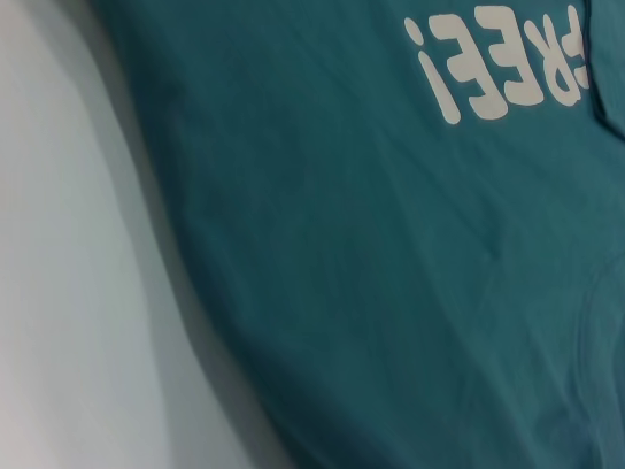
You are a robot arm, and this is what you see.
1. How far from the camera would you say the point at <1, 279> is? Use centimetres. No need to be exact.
17
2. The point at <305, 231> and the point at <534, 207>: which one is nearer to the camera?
point at <305, 231>
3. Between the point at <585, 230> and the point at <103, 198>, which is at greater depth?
point at <585, 230>
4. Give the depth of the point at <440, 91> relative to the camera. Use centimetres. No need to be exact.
31
